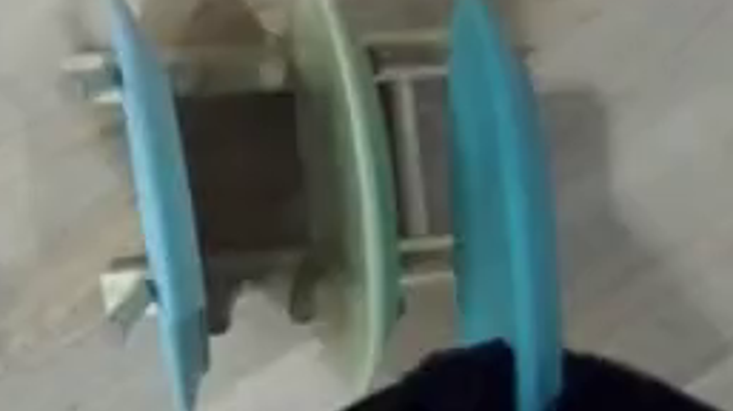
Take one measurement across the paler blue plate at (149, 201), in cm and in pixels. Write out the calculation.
Physical size ≈ 9.5 cm
Edges: (137, 20), (195, 401)
Apparent size = sqrt((195 - 137)^2 + (401 - 20)^2) = 385 px
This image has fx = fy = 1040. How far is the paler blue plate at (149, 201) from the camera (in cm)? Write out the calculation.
Depth = focal length * physical size / apparent size = 1040 * 9.5 / 385 = 25.7 cm
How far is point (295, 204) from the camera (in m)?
0.35
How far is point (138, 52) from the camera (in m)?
0.24
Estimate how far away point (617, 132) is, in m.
0.37
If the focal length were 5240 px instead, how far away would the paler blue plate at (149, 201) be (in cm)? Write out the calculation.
Depth = focal length * physical size / apparent size = 5240 * 9.5 / 385 = 129.3 cm
